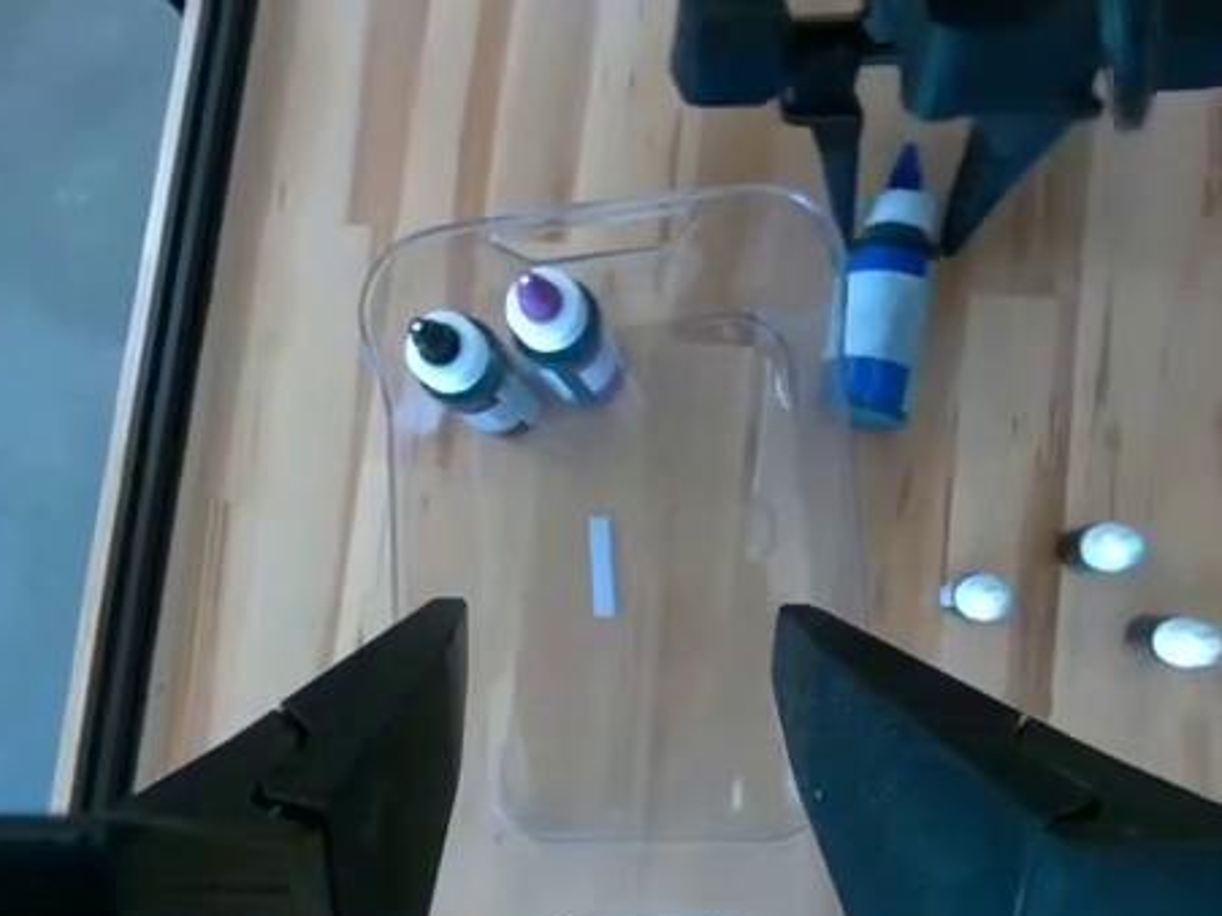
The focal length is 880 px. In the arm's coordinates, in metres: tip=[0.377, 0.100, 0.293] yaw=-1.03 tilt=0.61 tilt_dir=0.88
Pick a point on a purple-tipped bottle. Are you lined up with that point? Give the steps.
Purple-tipped bottle: pixel (564, 342)
Where the gripper would land, going straight down: (731, 679)
Error right in the image ~ -0.050 m
Error up in the image ~ 0.120 m
Image right, in the arm's axes = (cos(yaw), sin(yaw)) = (cos(-1.03), sin(-1.03)) = (0.515, -0.857)
Image up, in the arm's axes = (-sin(yaw), cos(yaw)) = (0.857, 0.515)
Move = error right * image right + error up * image up = -0.050 * (0.515, -0.857) + 0.120 * (0.857, 0.515) = (0.077, 0.105) m
Target = tip + move = (0.377, 0.100) + (0.077, 0.105) = (0.454, 0.205) m
Length of the move = sqrt(0.077**2 + 0.105**2) = 0.130 m
Lined up (within 0.02 m)? 0.130 >= 0.02, so no
